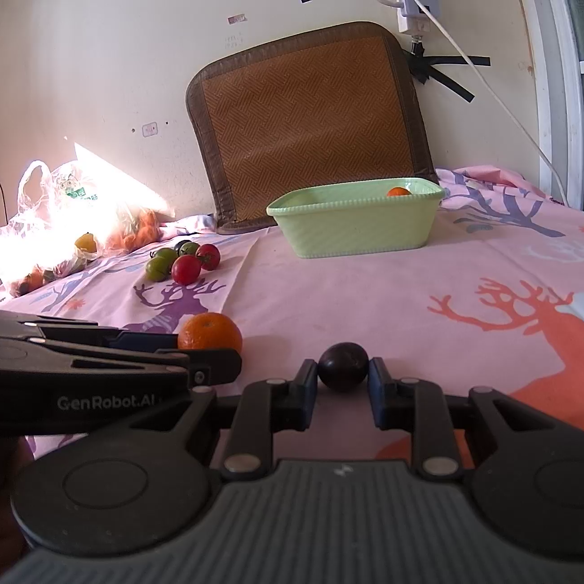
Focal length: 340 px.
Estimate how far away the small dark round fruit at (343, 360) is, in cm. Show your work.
True size ~ 2.1 cm
Edges: (343, 342), (343, 391)
Size in the image = 391 - 342 = 49 px
Depth = focal length * true size / size in the image = 340 * 2.1 / 49 = 14.6 cm
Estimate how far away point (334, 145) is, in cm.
52.6
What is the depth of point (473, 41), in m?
0.463
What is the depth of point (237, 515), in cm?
4.2
